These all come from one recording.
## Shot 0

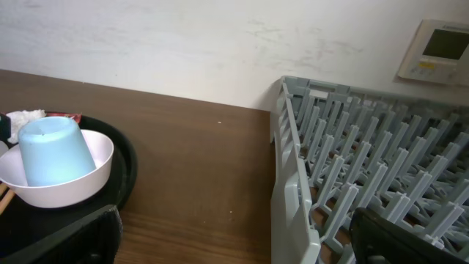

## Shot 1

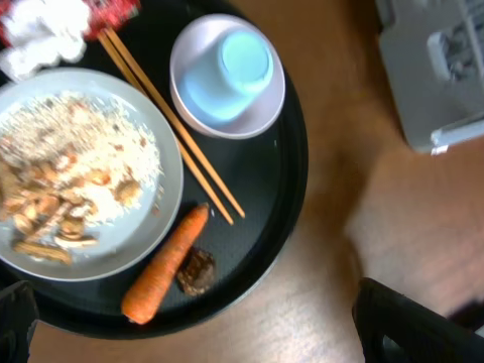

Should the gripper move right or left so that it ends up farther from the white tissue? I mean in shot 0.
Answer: Right.
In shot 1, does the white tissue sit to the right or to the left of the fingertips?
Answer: Left.
